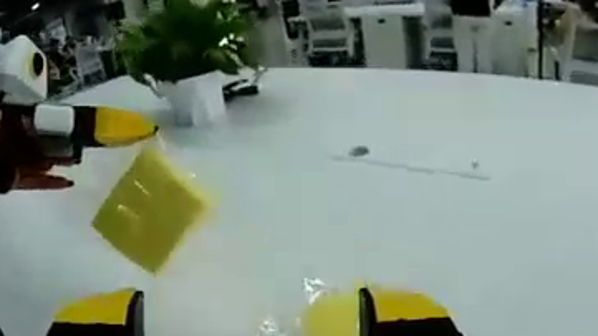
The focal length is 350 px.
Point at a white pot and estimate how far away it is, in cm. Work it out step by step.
Position in the image: (194, 96)
Endpoints: (171, 106), (222, 95)
Size in pixels = sqrt((222 - 171)^2 + (106 - 95)^2) = 52 px
Physical size: about 13.8 cm
Distance from the camera = focal length * physical size / size in pixels = 350 * 13.8 / 52 = 92.9 cm
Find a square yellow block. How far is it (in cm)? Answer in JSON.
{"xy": [154, 204], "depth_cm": 26.1}
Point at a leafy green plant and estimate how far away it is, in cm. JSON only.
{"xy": [188, 38], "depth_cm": 79.2}
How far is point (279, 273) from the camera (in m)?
0.382
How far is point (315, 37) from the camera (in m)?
3.399
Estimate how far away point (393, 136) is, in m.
0.645
